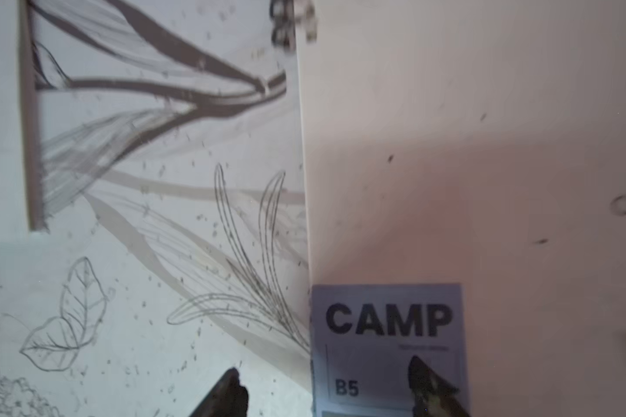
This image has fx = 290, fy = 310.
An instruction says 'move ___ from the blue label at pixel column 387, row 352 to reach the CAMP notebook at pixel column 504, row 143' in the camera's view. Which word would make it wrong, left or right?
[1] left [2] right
[1] left

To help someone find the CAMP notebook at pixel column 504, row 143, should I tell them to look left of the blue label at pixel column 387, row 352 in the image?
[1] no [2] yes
[1] no

